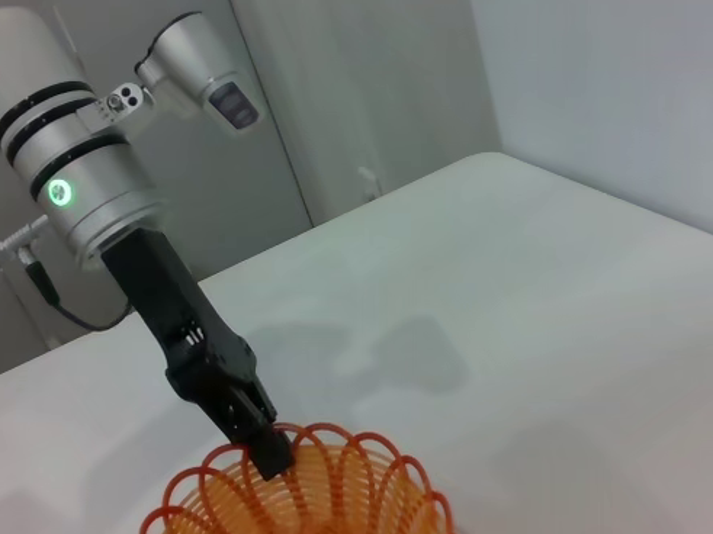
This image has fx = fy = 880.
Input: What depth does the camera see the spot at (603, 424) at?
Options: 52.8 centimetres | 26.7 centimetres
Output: 52.8 centimetres
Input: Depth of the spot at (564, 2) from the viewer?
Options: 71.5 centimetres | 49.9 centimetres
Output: 71.5 centimetres
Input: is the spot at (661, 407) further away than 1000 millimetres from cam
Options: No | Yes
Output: No
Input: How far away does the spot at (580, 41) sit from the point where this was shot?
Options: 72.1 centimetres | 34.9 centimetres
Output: 72.1 centimetres
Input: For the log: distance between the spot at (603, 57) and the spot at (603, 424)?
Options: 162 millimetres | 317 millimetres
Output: 317 millimetres
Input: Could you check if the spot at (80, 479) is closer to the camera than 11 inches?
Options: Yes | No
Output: No
